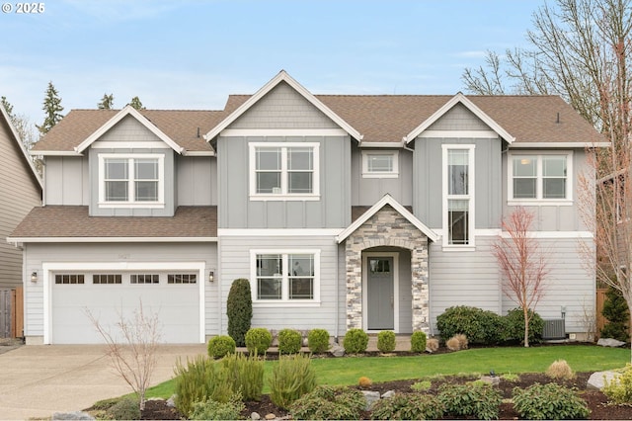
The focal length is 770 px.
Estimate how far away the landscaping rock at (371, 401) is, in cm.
1154.7
